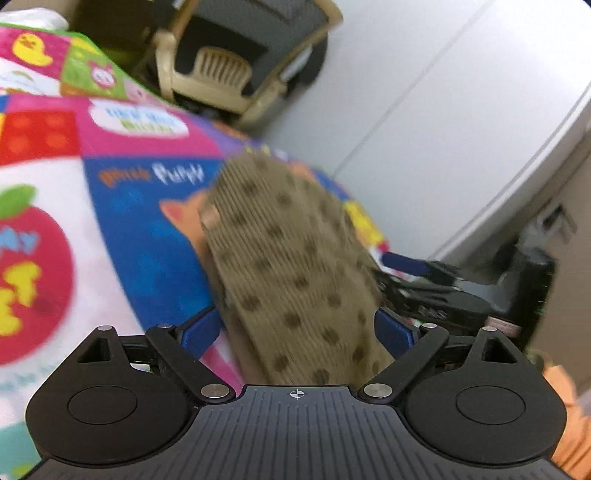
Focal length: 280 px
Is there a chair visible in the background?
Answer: Yes, part of a chair with a beige frame and dark mesh is visible at the top.
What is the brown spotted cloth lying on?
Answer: The brown spotted cloth is lying on a colourful sheet printed with cartoon pictures.
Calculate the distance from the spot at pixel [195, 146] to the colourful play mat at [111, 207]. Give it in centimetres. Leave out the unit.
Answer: 16.1
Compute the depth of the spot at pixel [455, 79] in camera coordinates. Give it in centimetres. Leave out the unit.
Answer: 53.0
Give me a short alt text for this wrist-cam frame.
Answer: A robot gripper faces a brown dotted cloth on a bright cartoon-print surface, with a second robot arm to the right.
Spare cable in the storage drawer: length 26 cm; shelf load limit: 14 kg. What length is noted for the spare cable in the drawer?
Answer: The spare cable is noted as 26 cm long.
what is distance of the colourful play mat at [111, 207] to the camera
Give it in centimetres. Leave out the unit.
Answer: 18.2
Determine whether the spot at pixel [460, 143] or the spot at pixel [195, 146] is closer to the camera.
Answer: spot at pixel [195, 146]
